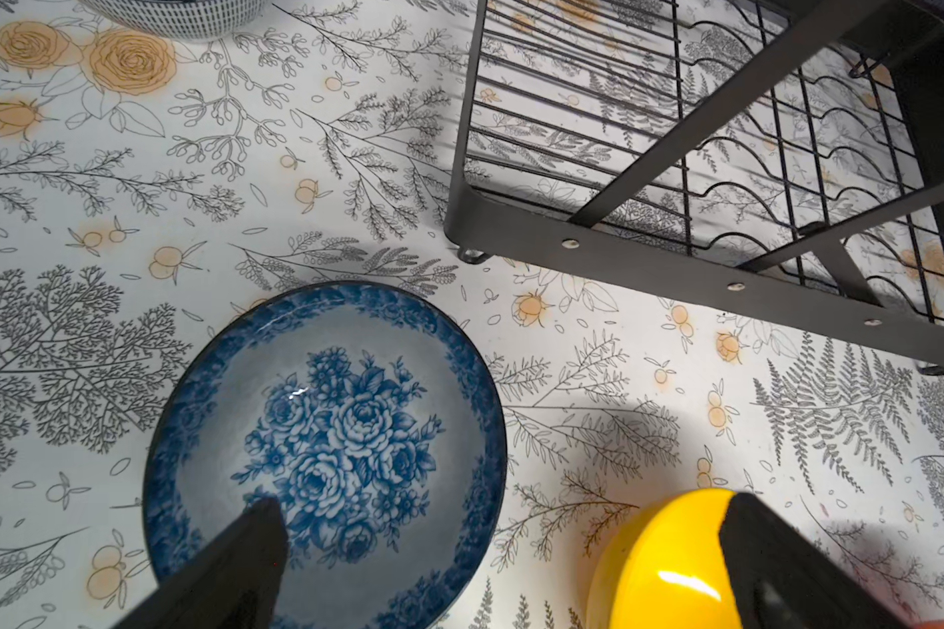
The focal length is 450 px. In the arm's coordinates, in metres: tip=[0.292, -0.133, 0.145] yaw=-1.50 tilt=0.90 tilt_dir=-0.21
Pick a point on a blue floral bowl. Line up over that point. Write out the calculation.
Blue floral bowl: at (332, 439)
Where the gripper would land: (411, 484)
Error right in the picture: about -0.036 m
Error up in the picture: about 0.018 m
Picture right, in the arm's axes = (cos(yaw), sin(yaw)) = (cos(-1.50), sin(-1.50)) = (0.071, -0.997)
Picture up, in the arm's axes = (-sin(yaw), cos(yaw)) = (0.997, 0.071)
Move = error right * picture right + error up * picture up = -0.036 * (0.071, -0.997) + 0.018 * (0.997, 0.071) = (0.015, 0.037) m
New position = tip + move = (0.292, -0.133) + (0.015, 0.037) = (0.307, -0.096) m
Length of the move = sqrt(0.015^2 + 0.037^2) = 0.040 m
Lined up before the move (within 0.02 m)? 0.040 >= 0.02, so no
